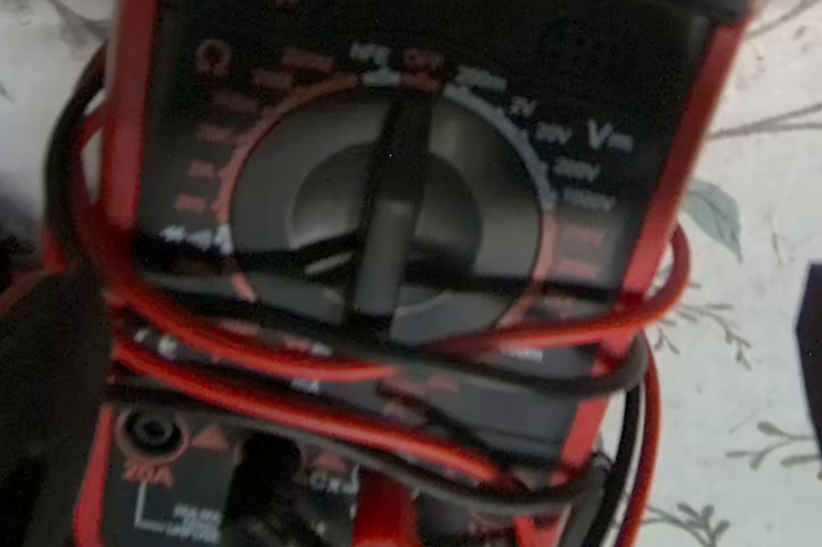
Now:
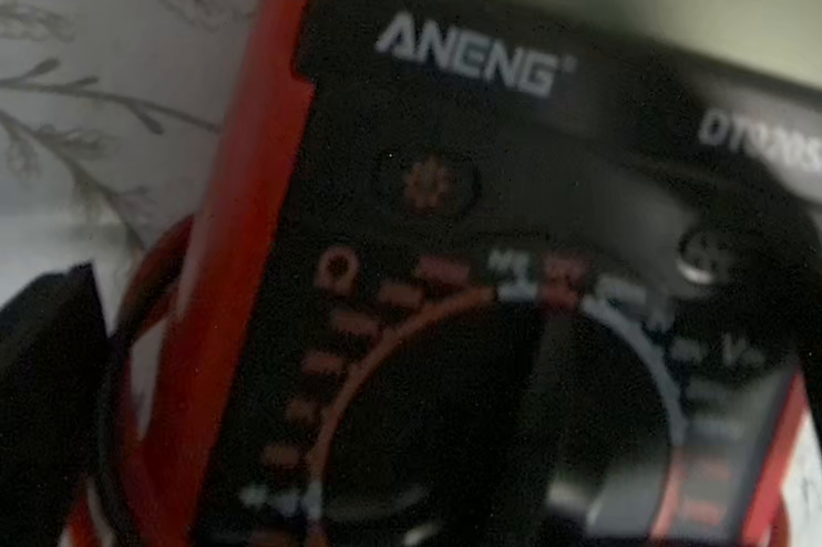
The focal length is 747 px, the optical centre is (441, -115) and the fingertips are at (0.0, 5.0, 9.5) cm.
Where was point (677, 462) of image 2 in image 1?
[549, 226]
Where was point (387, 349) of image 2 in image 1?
[267, 124]
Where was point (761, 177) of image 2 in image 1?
out of view
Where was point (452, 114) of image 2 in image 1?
out of view
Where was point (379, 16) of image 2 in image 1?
out of view
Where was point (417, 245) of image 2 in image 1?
[282, 38]
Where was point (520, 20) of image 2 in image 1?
out of view
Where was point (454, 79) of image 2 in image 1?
out of view
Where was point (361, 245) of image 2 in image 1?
[231, 37]
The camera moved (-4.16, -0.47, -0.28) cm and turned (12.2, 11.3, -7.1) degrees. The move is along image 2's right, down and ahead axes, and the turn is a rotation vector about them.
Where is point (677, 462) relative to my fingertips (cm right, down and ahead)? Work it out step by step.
Same point in image 1: (549, 226)
Lens distortion: small
Without the rotation = (549, 226) rotated by (-12.2, -11.3, 7.1) degrees = (346, 444)
Disparity in x = 346 - 677 = -331 px
Pixels from centre = 346 - 441 = -95 px
Depth = (focal length * move right - pixels from centre * move ahead) / disparity = (747 * (-4.16) - (-95) * (-0.28)) / (-331) = (-3107.52 - 26.6) / (-331) = -3134.12 / (-331) = 9.5 cm
Right of the camera ≈ 3.0 cm
Down from the camera ≈ 6.9 cm
Offset = (right, down, depth) - fingertips = (3.0, 6.9, 9.5) - (0.0, 5.0, 9.5) = (3.0, 1.9, 0.0) cm
Between the fingers? maybe
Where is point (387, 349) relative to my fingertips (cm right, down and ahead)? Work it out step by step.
Same point in image 1: (267, 124)
Lens distortion: small
Without the rotation = (267, 124) rotated by (-12.2, -11.3, 7.1) degrees = (29, 304)
Disparity in x = 29 - 387 = -358 px
Pixels from centre = 29 - 441 = -412 px
Depth = (focal length * move right - pixels from centre * move ahead) / disparity = (747 * (-4.16) - (-412) * (-0.28)) / (-358) = (-3107.52 - 115.36) / (-358) = -3222.88 / (-358) = 9.0 cm
Right of the camera ≈ -0.7 cm
Down from the camera ≈ 5.2 cm
Offset = (right, down, depth) - fingertips = (-0.7, 5.2, 9.0) - (0.0, 5.0, 9.5) = (-0.7, 0.2, -0.5) cm
Between the fingers? yes
